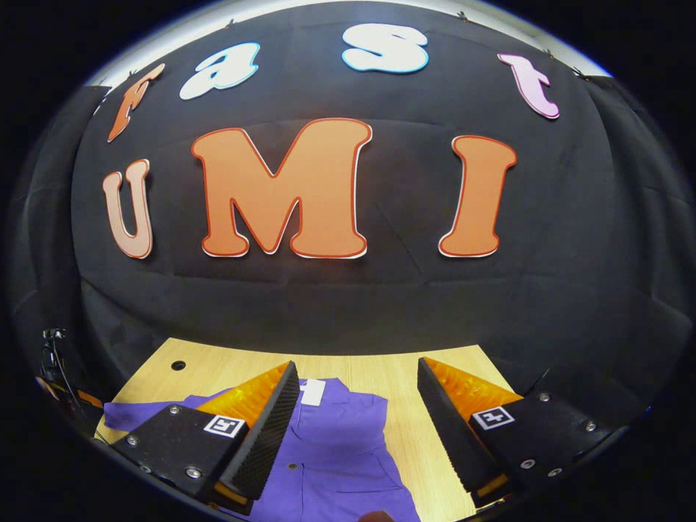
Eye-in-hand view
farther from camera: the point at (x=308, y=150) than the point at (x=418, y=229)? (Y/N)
N
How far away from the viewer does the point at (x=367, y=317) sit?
It's about 57 cm away.
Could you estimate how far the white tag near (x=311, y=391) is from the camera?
Around 50 cm.
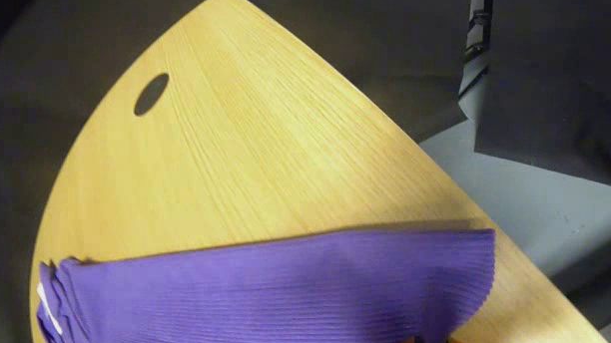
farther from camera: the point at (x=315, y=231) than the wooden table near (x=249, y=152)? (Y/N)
N
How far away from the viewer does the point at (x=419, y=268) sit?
It's about 12 cm away.
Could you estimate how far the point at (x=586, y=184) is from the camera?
Around 66 cm.
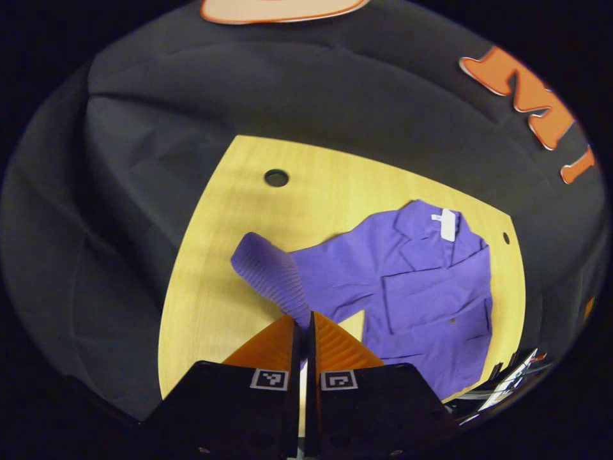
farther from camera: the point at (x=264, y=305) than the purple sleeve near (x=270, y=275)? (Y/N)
Y
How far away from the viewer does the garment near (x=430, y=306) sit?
It's about 33 cm away.
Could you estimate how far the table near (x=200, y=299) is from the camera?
Around 28 cm.
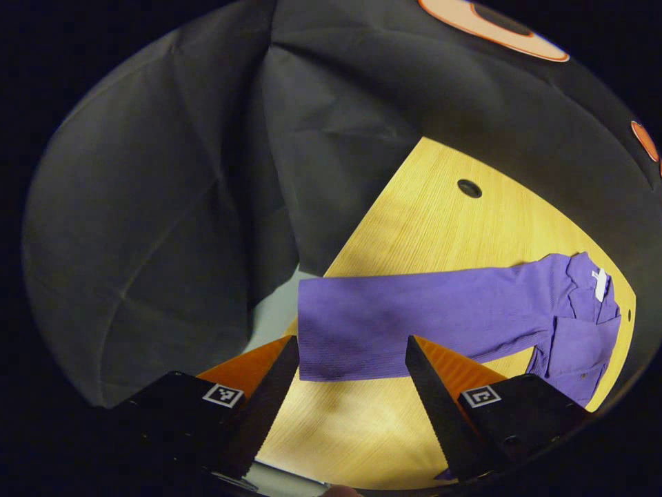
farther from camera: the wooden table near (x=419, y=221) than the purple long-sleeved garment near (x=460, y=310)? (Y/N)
Y
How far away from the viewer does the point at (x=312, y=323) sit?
It's about 22 cm away.
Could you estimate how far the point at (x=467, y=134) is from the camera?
Around 36 cm.
